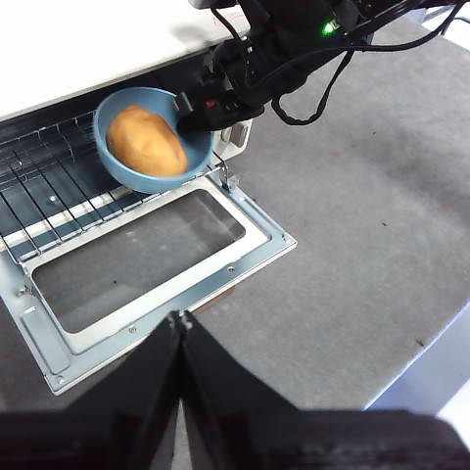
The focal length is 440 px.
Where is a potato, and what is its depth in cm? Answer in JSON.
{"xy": [143, 141], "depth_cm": 44.5}
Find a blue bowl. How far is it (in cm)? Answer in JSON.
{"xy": [158, 100], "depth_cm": 47.4}
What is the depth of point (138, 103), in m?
0.474
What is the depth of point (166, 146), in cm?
45.5
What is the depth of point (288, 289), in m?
0.500
